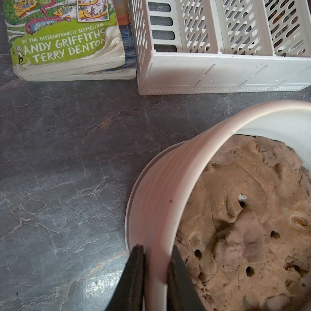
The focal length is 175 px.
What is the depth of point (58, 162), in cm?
22.9
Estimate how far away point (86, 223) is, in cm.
22.8
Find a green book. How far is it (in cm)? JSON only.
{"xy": [66, 40], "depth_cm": 21.0}
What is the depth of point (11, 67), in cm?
23.1
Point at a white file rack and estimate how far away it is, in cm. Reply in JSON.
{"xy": [231, 73], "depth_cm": 24.2}
